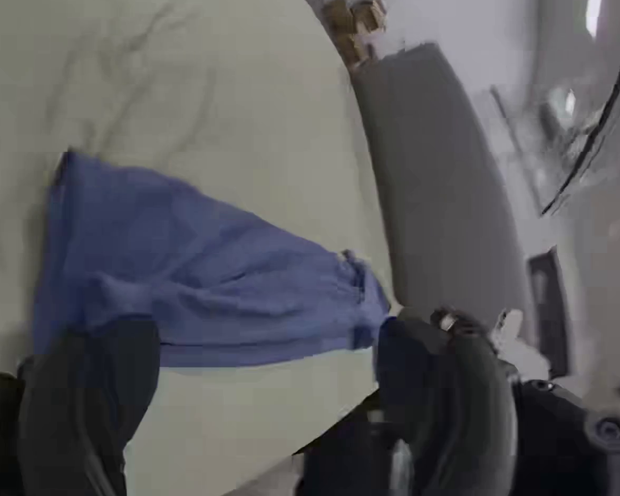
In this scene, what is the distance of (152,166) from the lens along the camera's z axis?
0.743ft

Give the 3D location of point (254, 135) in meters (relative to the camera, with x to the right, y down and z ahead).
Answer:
(-0.078, -0.161, 0.405)

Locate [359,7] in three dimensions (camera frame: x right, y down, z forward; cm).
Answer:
(117.7, -473.7, 465.6)

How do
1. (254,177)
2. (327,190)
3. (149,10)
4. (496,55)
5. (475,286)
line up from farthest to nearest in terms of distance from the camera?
(496,55)
(475,286)
(327,190)
(254,177)
(149,10)

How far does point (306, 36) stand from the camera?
82.3 cm

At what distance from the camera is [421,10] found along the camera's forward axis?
510.0cm

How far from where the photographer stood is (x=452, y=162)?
1070 millimetres

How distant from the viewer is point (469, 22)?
5.32 m

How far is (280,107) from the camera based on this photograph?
514 mm

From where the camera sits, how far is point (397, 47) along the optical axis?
6.22 m

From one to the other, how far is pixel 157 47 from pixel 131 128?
0.11 meters

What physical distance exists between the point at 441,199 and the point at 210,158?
3.204 ft

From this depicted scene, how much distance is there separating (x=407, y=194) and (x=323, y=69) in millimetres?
566

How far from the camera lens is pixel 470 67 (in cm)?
685.0

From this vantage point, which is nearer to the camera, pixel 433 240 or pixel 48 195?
pixel 48 195

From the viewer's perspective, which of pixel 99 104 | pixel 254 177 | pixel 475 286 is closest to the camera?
pixel 99 104

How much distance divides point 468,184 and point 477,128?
0.842 ft

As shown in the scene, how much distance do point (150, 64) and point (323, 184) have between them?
0.48 m

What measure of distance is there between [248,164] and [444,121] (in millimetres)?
1064

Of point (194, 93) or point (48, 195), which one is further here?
point (194, 93)

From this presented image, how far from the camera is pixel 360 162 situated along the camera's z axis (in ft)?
3.69

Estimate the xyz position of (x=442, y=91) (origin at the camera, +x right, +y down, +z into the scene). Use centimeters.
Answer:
(62.0, -66.4, 114.3)

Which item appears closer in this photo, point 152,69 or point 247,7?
point 152,69
